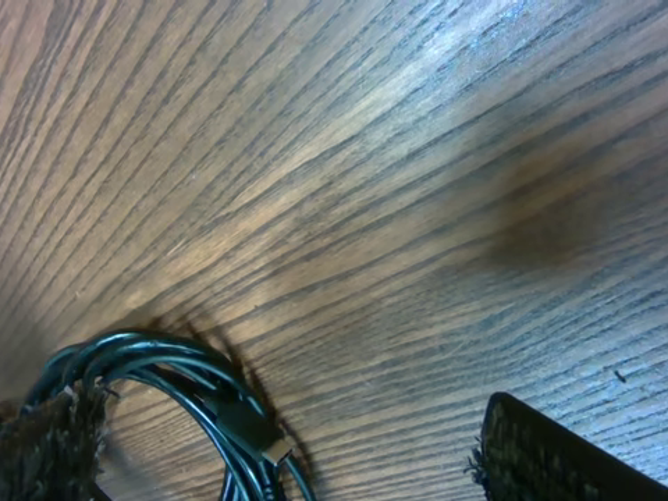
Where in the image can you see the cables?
(156,365)

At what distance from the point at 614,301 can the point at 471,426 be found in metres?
0.057

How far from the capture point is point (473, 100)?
12.0cm

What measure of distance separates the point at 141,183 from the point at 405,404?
126 millimetres

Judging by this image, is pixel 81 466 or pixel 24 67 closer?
pixel 81 466

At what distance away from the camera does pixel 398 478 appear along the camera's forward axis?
6.40 inches

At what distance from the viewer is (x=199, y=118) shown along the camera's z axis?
152 mm

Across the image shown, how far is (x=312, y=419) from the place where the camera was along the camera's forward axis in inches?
6.68

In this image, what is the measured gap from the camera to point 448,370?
0.144 m

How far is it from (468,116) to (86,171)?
14.8cm

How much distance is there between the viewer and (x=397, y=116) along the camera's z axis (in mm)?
128

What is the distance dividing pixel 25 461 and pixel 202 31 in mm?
129

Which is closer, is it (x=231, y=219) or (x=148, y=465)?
(x=231, y=219)

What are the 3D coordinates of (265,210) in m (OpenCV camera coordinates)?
(-0.024, -0.013, 0.152)

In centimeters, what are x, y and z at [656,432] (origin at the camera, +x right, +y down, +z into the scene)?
(8.6, 4.8, 12.7)

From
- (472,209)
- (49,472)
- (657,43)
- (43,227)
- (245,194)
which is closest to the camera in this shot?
(49,472)

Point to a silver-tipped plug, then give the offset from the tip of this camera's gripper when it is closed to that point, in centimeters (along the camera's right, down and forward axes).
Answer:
[279, 444], offset (-1.3, 3.9, 7.5)

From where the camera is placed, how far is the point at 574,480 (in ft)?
0.221

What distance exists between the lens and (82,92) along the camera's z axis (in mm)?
167
